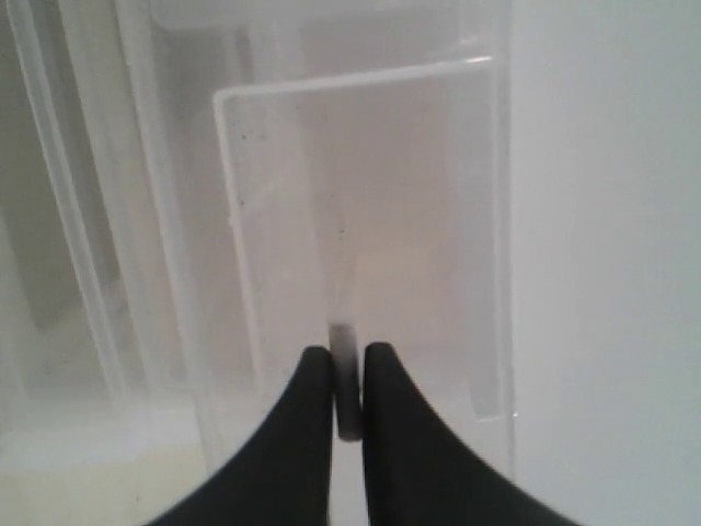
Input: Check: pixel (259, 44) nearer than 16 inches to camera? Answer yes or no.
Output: yes
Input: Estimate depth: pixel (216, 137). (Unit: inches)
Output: 8 inches
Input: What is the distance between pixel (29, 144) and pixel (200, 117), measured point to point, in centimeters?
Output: 7 centimeters
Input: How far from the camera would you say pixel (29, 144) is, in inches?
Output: 8 inches
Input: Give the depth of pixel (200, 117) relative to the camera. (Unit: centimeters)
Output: 21 centimeters
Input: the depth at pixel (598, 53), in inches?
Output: 8 inches
